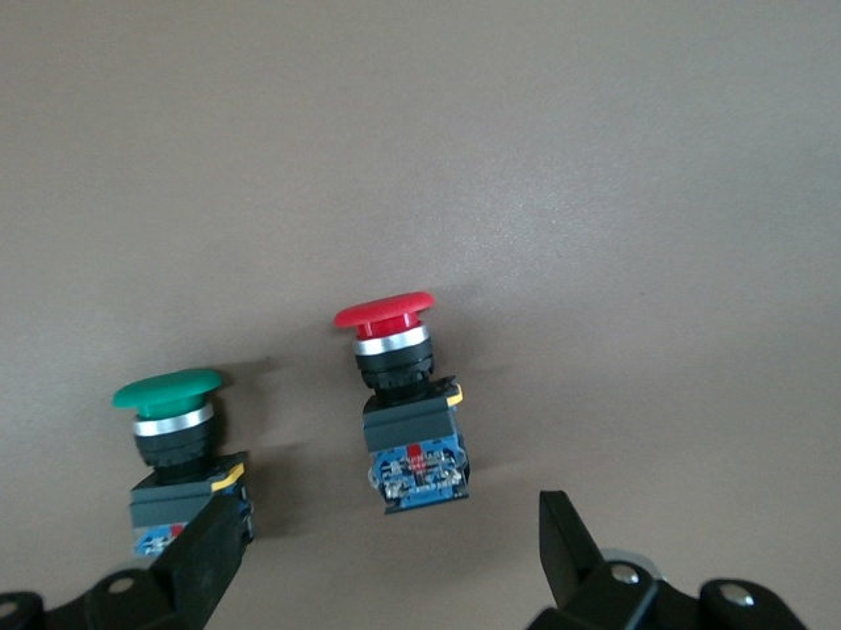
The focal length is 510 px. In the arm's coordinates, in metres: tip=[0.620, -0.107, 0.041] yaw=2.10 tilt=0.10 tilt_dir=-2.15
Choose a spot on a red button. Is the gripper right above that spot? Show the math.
Red button: at (401, 394)
Spot straight below the gripper: (397, 472)
Gap right in the image ~ 0.001 m
Gap up in the image ~ 0.028 m
Image right, in the arm's axes = (cos(yaw), sin(yaw)) = (cos(2.10), sin(2.10)) = (-0.505, 0.863)
Image up, in the arm's axes = (-sin(yaw), cos(yaw)) = (-0.863, -0.505)
Move = gap right * image right + gap up * image up = 0.001 * (-0.505, 0.863) + 0.028 * (-0.863, -0.505) = (-0.025, -0.013) m
New position = tip + move = (0.620, -0.107) + (-0.025, -0.013) = (0.595, -0.120) m
Length of the move = sqrt((-0.025)**2 + (-0.013)**2) = 0.028 m
Lined up (within 0.02 m)? 0.028 >= 0.02, so no
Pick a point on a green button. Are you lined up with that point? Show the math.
Green button: at (179, 440)
Spot straight below the gripper: (397, 472)
Gap right in the image ~ -0.084 m
Gap up in the image ~ 0.011 m
Image right, in the arm's axes = (cos(yaw), sin(yaw)) = (cos(2.10), sin(2.10)) = (-0.505, 0.863)
Image up, in the arm's axes = (-sin(yaw), cos(yaw)) = (-0.863, -0.505)
Move = gap right * image right + gap up * image up = -0.084 * (-0.505, 0.863) + 0.011 * (-0.863, -0.505) = (0.033, -0.078) m
New position = tip + move = (0.620, -0.107) + (0.033, -0.078) = (0.653, -0.185) m
Length of the move = sqrt(0.033**2 + (-0.078)**2) = 0.085 m
Lined up (within 0.02 m)? 0.085 >= 0.02, so no
